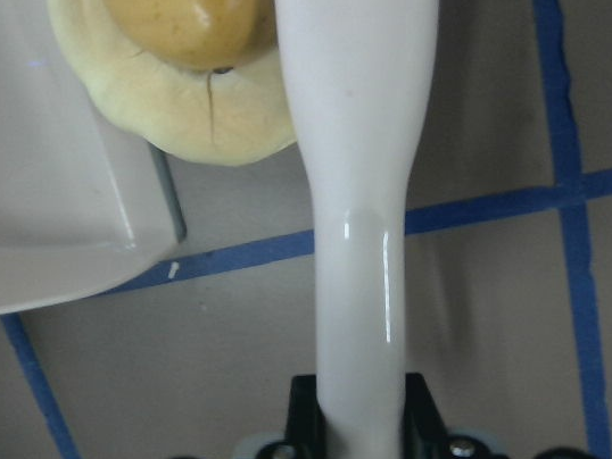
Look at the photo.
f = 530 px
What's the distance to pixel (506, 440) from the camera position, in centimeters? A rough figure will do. 23 cm
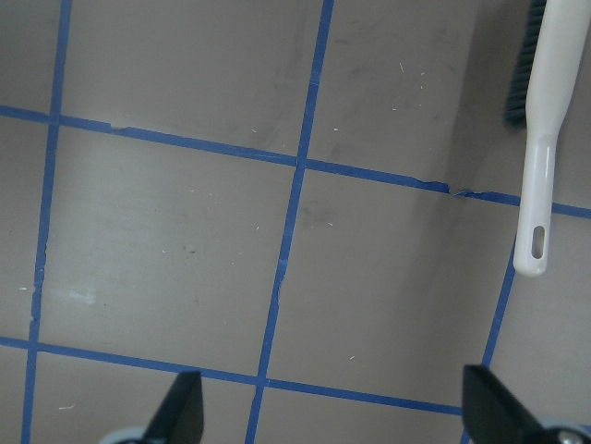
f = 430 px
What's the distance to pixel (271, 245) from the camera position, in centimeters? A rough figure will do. 44 cm
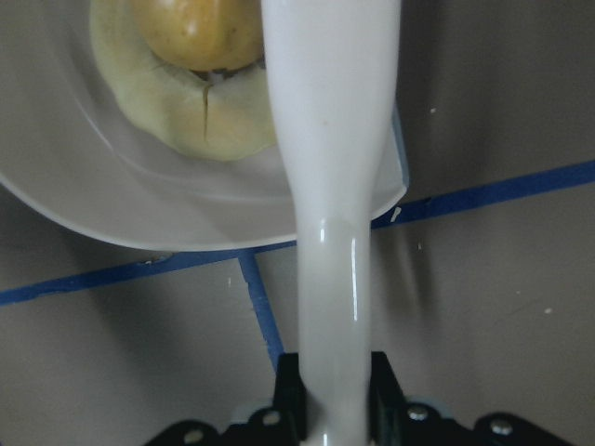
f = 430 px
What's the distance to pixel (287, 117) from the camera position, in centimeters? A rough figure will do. 12 cm
